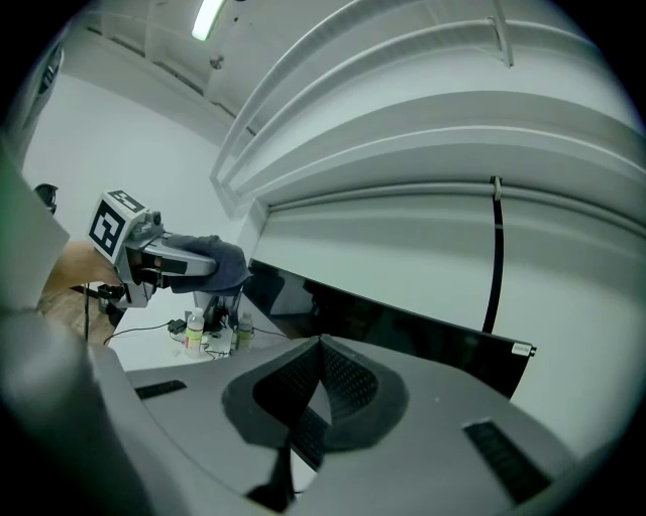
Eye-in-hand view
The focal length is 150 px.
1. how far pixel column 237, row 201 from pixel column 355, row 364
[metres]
about 2.45m
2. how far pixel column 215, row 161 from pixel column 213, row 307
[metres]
about 1.53m
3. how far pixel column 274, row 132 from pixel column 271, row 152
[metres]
about 0.51m
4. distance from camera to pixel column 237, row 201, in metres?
about 1.97m
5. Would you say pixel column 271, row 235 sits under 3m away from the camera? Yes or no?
yes
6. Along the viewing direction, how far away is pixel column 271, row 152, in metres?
about 1.24m
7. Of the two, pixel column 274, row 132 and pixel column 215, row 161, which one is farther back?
pixel column 215, row 161
